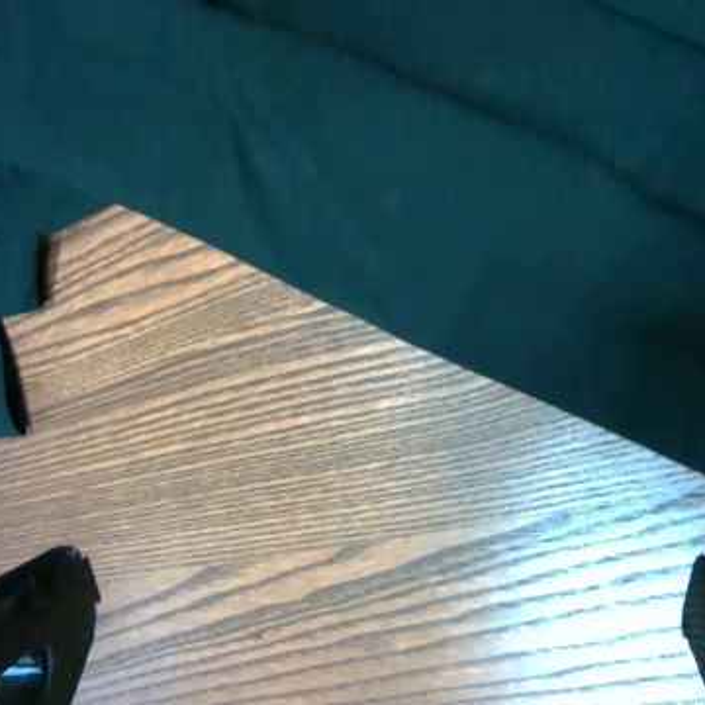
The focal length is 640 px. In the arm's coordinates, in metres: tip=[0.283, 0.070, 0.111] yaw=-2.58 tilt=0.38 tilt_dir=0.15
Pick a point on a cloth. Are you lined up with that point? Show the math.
Cloth: pixel (662, 202)
Going straight down, the gripper lands at: (522, 363)
Offset right in the picture ~ 0.036 m
Offset up in the picture ~ 0.050 m
Picture right, in the arm's axes = (cos(yaw), sin(yaw)) = (cos(-2.58), sin(-2.58)) = (-0.846, -0.533)
Picture up, in the arm's axes = (-sin(yaw), cos(yaw)) = (0.533, -0.846)
Move = offset right * picture right + offset up * picture up = 0.036 * (-0.846, -0.533) + 0.050 * (0.533, -0.846) = (-0.004, -0.061) m
New position = tip + move = (0.283, 0.070) + (-0.004, -0.061) = (0.279, 0.009) m
Length of the move = sqrt((-0.004)**2 + (-0.061)**2) = 0.061 m
Lined up (within 0.02 m)? 0.061 >= 0.02, so no
